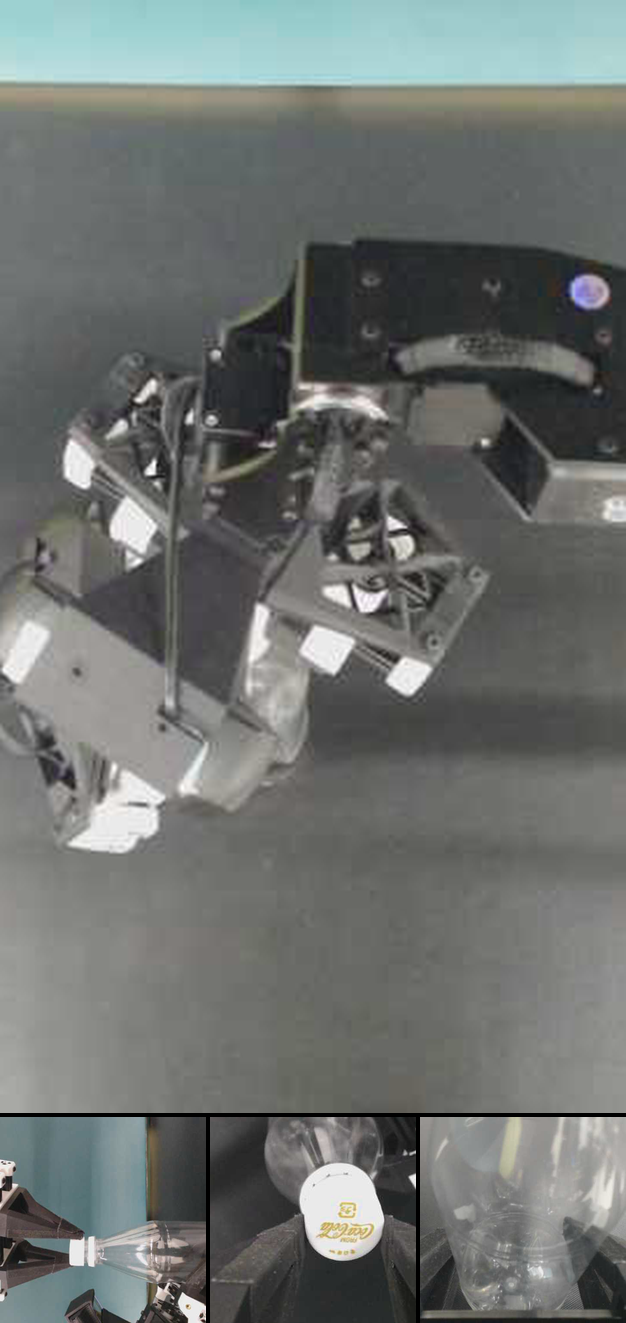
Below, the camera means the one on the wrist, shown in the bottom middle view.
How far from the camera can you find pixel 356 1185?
0.506 ft

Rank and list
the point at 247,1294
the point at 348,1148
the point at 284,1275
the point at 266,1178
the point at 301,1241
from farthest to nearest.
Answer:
1. the point at 266,1178
2. the point at 348,1148
3. the point at 301,1241
4. the point at 284,1275
5. the point at 247,1294

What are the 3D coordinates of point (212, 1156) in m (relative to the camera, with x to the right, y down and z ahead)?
(-0.077, -0.049, 0.335)

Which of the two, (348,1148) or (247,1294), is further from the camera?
(348,1148)

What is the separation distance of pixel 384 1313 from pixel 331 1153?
232mm

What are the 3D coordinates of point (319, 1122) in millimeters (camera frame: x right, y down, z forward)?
(3, -50, 221)

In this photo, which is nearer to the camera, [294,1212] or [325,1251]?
[325,1251]

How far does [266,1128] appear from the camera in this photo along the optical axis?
1.070ft

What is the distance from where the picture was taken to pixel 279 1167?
234 millimetres

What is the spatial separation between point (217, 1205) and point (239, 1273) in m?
0.265

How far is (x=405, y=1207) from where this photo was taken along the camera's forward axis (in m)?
0.357

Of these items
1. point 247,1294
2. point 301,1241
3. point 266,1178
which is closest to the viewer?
point 247,1294

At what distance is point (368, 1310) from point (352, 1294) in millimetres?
25

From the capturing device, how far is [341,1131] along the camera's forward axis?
0.216m

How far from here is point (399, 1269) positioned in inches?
5.04

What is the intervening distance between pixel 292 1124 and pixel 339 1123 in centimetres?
2.7

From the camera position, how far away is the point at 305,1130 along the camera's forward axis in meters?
0.223

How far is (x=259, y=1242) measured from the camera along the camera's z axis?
12.0 cm

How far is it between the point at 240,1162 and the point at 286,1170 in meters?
0.117

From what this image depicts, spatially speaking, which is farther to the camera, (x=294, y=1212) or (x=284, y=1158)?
(x=294, y=1212)

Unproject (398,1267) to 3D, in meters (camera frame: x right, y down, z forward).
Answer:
(0.026, 0.015, 0.129)

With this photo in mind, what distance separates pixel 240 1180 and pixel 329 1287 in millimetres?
126

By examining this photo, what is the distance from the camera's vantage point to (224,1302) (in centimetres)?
8.6
